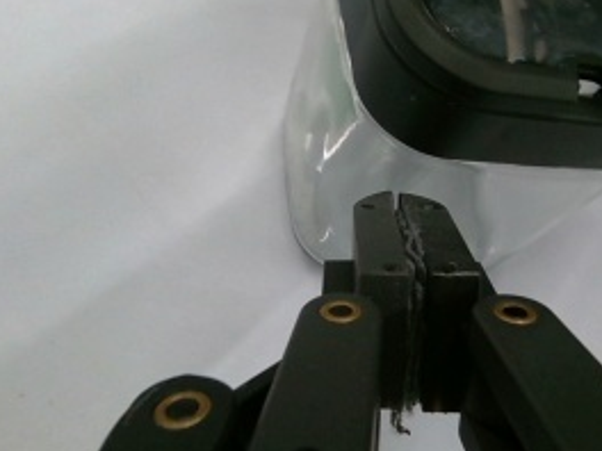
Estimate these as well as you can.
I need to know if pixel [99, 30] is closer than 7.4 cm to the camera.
Nope.

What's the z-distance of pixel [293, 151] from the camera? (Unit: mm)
164 mm.

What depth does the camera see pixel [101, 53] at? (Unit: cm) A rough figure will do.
17 cm.

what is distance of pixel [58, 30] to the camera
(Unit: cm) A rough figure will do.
17 cm.

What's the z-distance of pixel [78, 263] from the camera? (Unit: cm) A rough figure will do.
14 cm.

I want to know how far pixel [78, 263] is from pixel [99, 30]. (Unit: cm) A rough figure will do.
9 cm.

